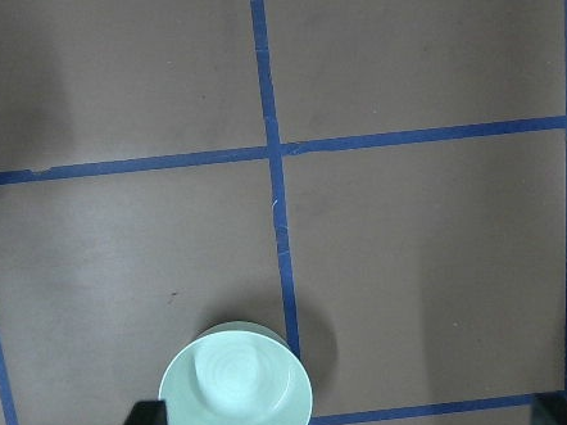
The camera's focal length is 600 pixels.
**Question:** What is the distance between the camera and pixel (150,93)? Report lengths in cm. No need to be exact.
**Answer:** It's about 45 cm away.

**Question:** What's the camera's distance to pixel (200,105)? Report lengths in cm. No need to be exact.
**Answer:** Depth: 46 cm.

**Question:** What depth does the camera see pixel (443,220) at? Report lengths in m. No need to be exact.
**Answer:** I'd estimate 0.48 m.

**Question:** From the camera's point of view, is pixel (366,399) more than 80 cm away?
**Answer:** No.

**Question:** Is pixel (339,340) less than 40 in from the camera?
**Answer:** Yes.

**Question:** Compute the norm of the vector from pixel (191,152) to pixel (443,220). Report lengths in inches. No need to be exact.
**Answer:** Roughly 8 in in a straight line.

